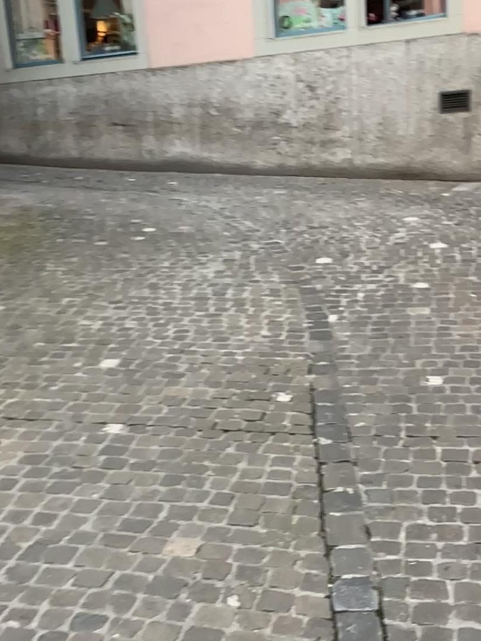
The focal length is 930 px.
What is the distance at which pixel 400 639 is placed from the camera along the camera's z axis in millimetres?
2327

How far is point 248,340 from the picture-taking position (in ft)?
15.2

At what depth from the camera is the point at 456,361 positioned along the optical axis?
4.11 metres

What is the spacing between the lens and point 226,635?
2.38m

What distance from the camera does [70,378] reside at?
428 cm

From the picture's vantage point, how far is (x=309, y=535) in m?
2.84

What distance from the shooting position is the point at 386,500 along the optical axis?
301 cm

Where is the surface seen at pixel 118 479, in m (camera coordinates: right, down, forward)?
(-0.43, 0.56, 3.27)

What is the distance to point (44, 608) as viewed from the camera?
8.30ft

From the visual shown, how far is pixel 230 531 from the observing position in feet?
9.46

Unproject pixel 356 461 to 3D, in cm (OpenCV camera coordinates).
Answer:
(42, 50, 329)
